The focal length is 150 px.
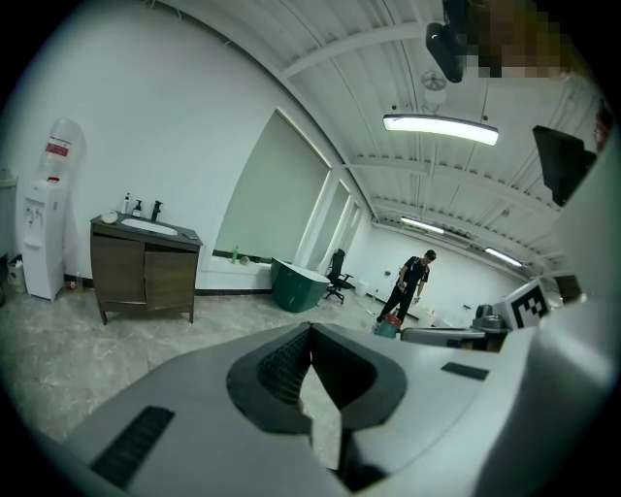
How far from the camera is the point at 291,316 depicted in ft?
6.467

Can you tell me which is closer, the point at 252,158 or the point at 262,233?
the point at 252,158

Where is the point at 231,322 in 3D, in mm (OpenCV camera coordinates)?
(-815, 743, 1353)

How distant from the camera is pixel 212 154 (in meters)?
1.139

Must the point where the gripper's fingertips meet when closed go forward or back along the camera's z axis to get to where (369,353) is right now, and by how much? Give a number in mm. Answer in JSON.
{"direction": "back", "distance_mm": 46}

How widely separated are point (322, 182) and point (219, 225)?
205.1 cm

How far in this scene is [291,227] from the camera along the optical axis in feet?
8.228

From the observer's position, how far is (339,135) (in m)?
2.062

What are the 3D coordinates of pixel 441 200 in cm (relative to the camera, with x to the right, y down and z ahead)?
(283.6, -110.8, 239.4)

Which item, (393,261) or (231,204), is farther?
(393,261)

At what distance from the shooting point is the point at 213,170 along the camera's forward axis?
121.7 centimetres

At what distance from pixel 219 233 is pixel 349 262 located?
387.5cm

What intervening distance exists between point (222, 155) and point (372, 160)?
95.70 inches

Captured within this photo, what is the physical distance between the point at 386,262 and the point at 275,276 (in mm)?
4265

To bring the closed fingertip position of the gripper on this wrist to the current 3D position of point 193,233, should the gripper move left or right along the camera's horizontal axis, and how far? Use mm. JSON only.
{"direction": "left", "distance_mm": 1083}

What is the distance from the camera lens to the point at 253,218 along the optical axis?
191.9cm

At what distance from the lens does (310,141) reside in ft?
6.634

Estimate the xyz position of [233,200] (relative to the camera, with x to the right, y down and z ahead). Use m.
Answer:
(-0.919, -0.633, 1.616)

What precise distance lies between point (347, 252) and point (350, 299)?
4.479 feet

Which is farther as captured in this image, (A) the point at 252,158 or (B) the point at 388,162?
(B) the point at 388,162

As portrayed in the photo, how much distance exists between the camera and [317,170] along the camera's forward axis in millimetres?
2479

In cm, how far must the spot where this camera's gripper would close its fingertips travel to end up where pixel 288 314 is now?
210.2

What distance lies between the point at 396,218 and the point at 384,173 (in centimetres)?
242.6

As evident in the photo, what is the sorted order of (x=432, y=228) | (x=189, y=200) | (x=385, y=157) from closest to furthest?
(x=189, y=200), (x=385, y=157), (x=432, y=228)

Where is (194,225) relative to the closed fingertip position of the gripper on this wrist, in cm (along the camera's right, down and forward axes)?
(-117.7, -32.6, 115.6)

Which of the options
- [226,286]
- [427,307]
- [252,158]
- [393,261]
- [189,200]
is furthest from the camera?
[393,261]

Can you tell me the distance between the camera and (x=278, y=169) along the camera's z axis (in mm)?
1910
